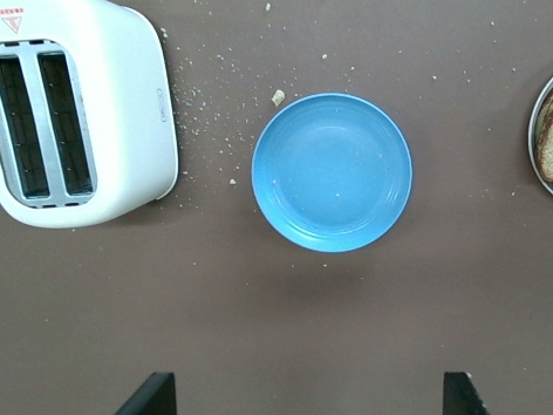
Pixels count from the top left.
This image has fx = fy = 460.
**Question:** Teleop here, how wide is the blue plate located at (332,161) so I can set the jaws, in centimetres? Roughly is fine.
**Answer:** around 20 centimetres

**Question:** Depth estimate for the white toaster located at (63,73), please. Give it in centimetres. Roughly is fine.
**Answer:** around 42 centimetres

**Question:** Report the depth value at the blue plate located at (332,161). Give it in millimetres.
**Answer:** around 574 millimetres

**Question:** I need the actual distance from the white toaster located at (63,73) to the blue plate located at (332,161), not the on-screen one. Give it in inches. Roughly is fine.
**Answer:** around 12 inches

